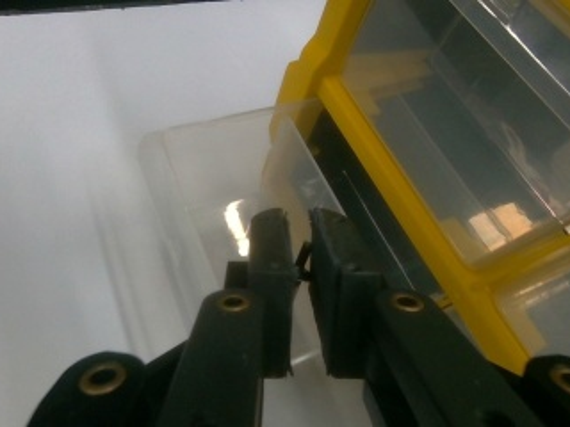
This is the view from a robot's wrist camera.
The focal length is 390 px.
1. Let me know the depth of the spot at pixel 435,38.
16.2 cm
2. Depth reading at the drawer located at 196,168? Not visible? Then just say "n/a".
21.1 cm
